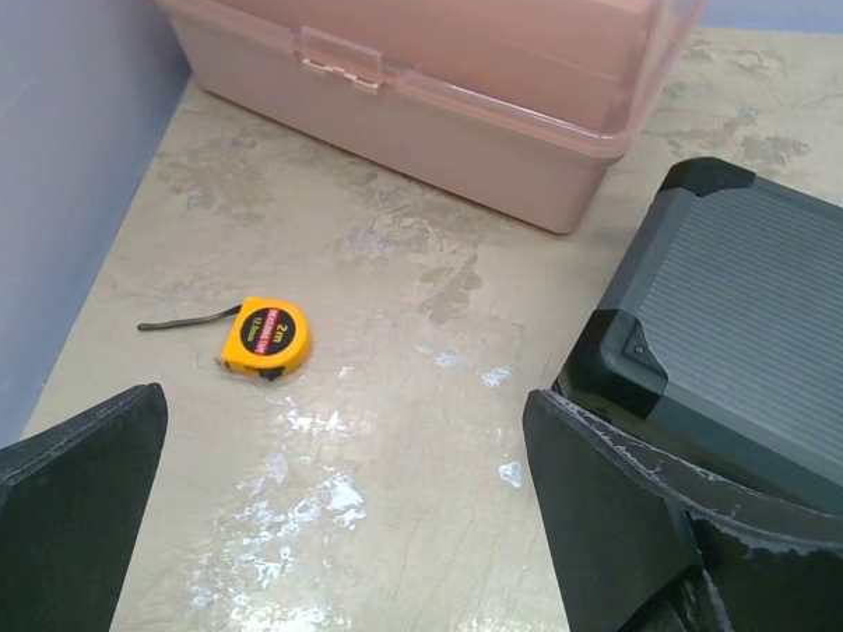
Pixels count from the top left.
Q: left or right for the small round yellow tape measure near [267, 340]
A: Left
